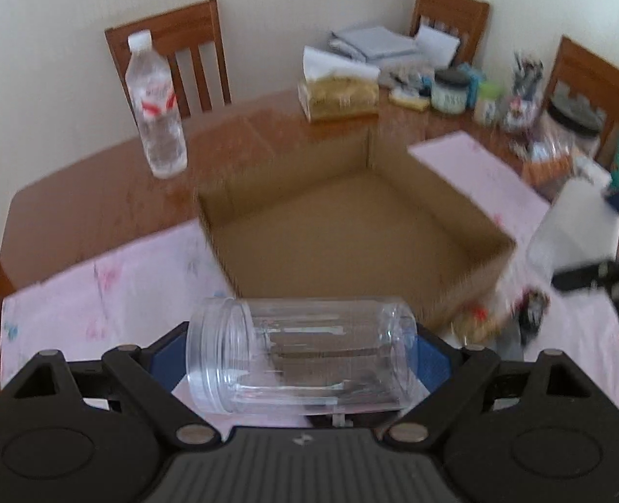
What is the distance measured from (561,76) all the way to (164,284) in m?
1.263

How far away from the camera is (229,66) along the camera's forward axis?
1209 millimetres

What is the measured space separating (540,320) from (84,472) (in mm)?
359

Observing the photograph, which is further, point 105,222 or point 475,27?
point 475,27

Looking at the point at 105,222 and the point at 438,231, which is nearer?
the point at 438,231

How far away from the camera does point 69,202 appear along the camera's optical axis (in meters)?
0.492

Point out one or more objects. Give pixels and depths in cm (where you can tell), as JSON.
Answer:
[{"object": "pink flowered cloth", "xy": [102, 289], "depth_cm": 37.6}, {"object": "clear plastic jar", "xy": [301, 355]}, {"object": "counter", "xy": [111, 187], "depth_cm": 51.1}]

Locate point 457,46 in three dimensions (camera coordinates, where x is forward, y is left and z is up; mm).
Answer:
(1182, -588, 806)

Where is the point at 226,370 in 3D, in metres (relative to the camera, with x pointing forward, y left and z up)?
(0.121, 0.029, -0.042)

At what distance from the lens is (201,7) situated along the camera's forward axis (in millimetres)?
960

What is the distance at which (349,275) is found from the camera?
1.213 ft

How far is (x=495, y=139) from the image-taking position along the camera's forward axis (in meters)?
0.572

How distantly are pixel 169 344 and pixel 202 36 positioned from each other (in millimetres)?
1219

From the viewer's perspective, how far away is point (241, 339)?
0.125m

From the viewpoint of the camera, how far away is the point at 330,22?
1275mm

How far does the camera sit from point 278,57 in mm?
1282

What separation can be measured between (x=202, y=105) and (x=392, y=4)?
0.967 m

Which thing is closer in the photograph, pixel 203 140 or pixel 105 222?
pixel 105 222
